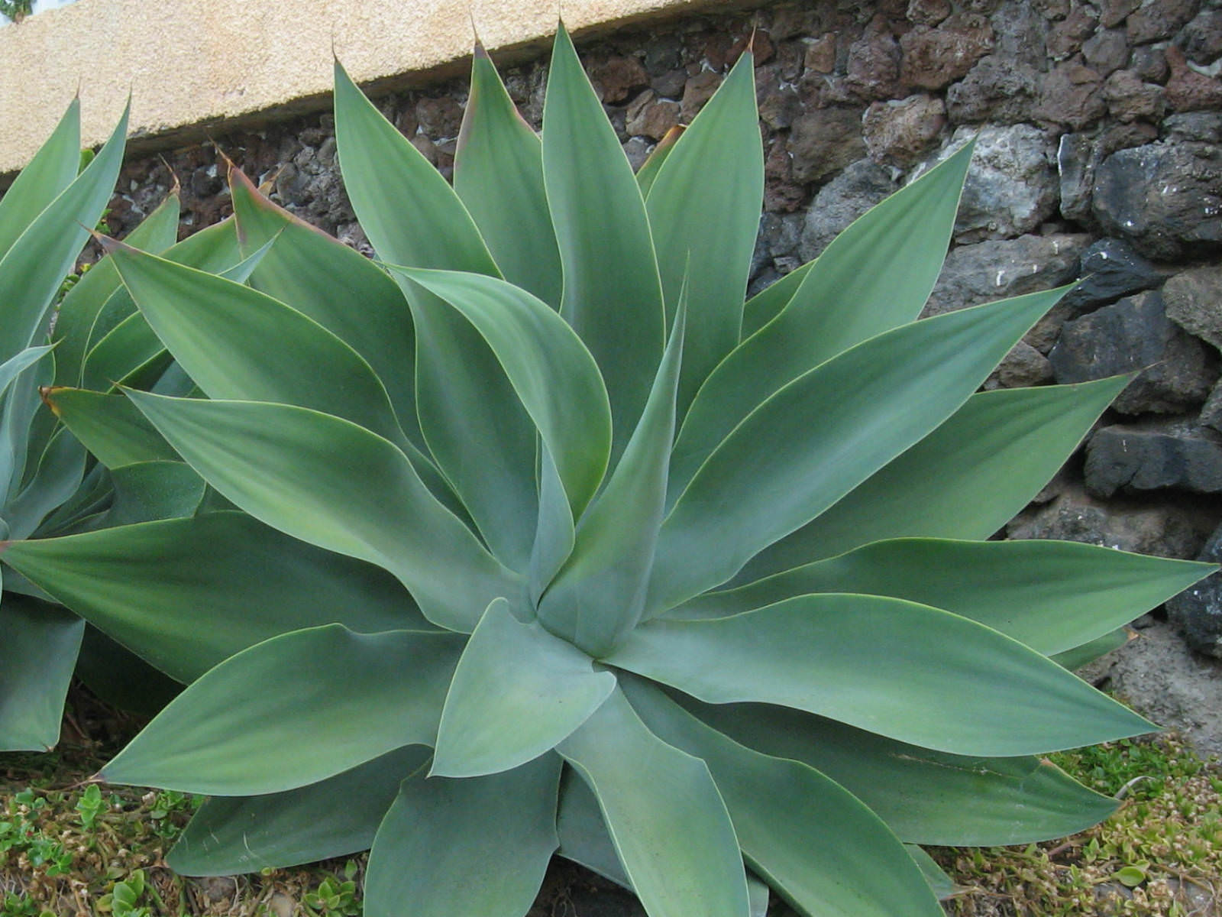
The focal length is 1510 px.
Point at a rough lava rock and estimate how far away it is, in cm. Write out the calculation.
Position in the image: (1005, 270)
Opposite edges: (930, 293), (1089, 241)
Size in the image = √((1089 − 930)² + (293 − 241)²) = 167 px
Real size ≈ 24.0 cm
Distance = focal length × real size ÷ size in the image = 1510 × 24.0 ÷ 167 = 217.0 cm
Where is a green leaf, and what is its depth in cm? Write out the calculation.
Position in the image: (896, 695)
Opposite edges: (628, 636), (1152, 727)
Size in the image = √((1152 − 628)² + (727 − 636)²) = 532 px
Real size ≈ 46.0 cm
Distance = focal length × real size ÷ size in the image = 1510 × 46.0 ÷ 532 = 130.6 cm
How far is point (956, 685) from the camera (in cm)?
129.1
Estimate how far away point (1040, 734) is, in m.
1.255
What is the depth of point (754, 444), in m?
1.422
